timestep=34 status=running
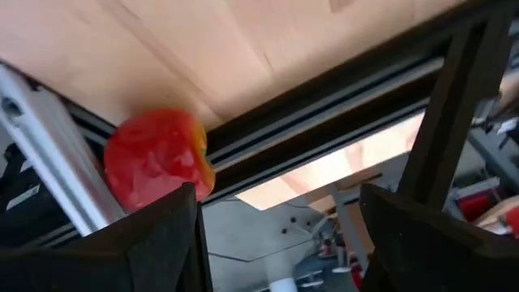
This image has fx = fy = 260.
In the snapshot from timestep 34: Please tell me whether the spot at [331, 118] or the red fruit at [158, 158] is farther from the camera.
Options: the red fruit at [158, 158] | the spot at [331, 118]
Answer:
the spot at [331, 118]
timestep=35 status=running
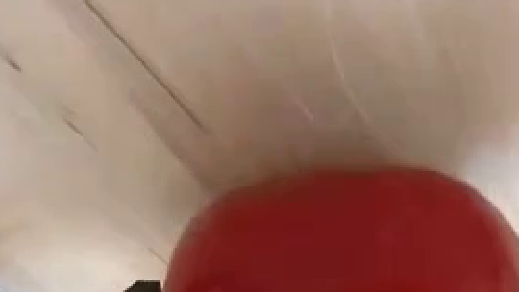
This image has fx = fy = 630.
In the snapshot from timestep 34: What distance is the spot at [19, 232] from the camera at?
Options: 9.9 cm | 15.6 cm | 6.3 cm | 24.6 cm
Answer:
24.6 cm
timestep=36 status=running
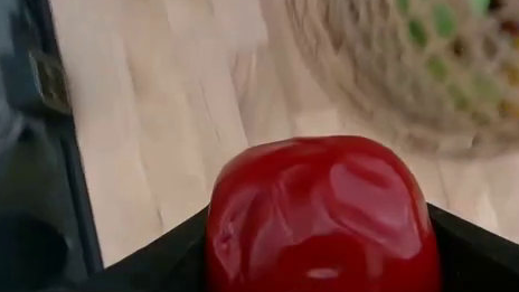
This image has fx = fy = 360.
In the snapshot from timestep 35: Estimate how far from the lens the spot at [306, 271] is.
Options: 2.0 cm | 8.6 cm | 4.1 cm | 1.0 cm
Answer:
8.6 cm
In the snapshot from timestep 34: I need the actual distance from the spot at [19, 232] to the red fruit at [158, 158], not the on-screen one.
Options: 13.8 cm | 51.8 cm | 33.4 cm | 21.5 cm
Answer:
21.5 cm
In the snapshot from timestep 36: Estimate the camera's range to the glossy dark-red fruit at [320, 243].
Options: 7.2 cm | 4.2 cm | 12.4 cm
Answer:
7.2 cm
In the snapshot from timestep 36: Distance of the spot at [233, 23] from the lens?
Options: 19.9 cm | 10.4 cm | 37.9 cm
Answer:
37.9 cm
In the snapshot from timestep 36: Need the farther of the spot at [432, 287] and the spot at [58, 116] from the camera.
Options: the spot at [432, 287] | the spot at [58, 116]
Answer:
the spot at [58, 116]
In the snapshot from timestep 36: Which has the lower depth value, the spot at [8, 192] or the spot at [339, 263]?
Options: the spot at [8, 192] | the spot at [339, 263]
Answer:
the spot at [339, 263]
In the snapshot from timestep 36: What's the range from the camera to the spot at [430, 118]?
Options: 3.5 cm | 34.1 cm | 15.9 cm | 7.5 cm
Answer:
34.1 cm
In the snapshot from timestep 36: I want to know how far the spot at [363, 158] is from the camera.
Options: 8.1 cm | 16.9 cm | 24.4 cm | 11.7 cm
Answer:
8.1 cm
